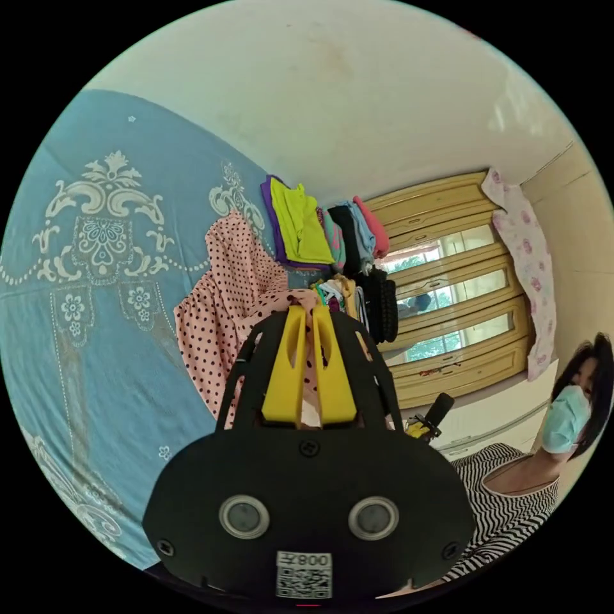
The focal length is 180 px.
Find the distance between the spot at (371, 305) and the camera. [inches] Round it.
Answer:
44 inches from the camera.
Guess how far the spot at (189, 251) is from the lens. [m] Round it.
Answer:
That's 0.34 metres.
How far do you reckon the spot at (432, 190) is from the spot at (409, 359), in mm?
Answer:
That's roughly 1622 millimetres.
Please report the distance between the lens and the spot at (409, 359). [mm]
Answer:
Approximately 1579 millimetres.
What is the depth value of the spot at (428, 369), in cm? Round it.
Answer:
That's 148 centimetres.
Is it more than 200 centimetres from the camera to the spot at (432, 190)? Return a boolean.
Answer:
false
